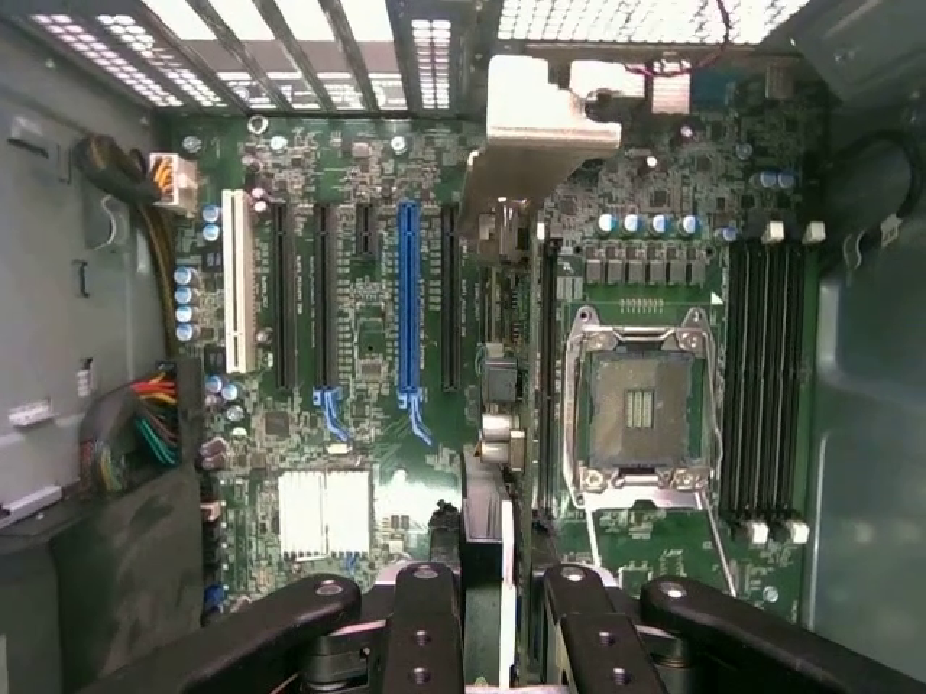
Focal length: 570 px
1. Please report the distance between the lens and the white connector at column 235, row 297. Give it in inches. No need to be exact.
11
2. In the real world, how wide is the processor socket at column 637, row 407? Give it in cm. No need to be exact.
8
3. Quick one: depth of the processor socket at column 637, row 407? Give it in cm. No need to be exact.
29
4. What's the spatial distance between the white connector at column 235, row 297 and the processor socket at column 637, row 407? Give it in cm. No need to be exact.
20
